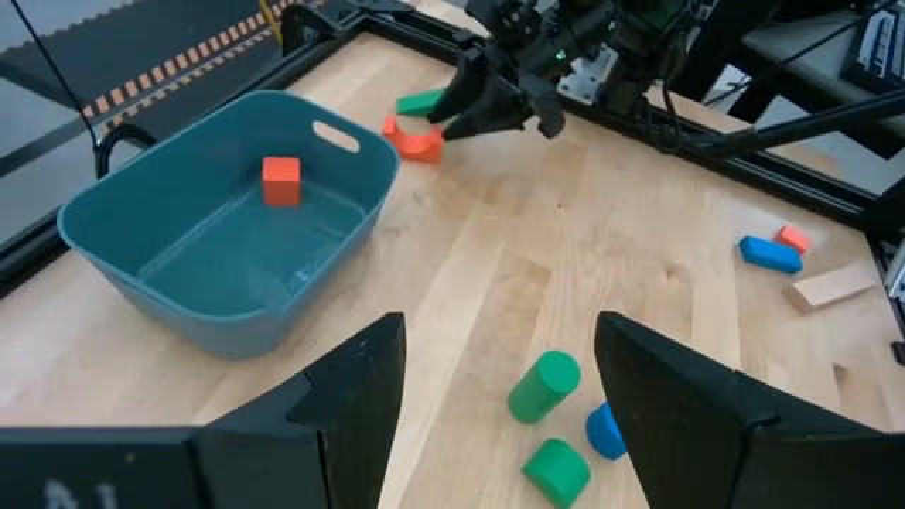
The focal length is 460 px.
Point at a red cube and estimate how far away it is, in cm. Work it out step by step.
Location: (280, 180)
Edges: (281, 157), (281, 205)
Span in the image = 205 - 157 = 48 px
Actual span ≈ 4.1 cm
Depth = focal length * actual span / span in the image = 460 * 4.1 / 48 = 39.3 cm
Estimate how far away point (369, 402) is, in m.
0.076
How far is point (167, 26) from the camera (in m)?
1.997
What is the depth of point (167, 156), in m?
0.319
